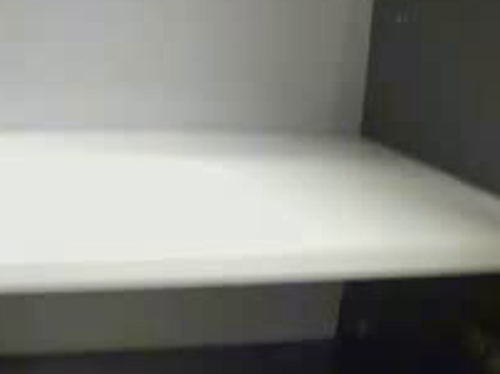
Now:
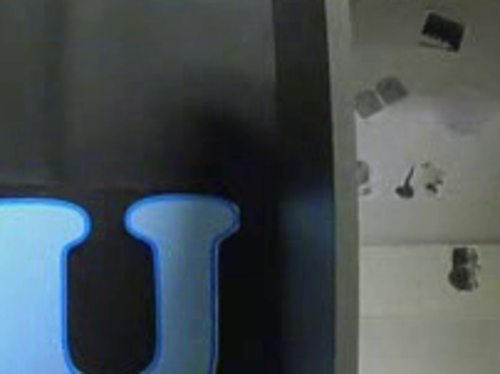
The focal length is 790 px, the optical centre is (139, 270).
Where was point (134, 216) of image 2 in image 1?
out of view
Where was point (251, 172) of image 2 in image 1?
out of view
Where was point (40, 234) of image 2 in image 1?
out of view
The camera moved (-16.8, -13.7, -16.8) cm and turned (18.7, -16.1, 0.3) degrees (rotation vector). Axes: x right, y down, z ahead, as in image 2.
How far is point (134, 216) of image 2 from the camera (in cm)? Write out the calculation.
In image 1: out of view, so can't triangulate
Estimated depth ≈ 89.9 cm
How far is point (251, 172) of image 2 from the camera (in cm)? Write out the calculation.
In image 1: out of view, so can't triangulate
Estimated depth ≈ 90.4 cm
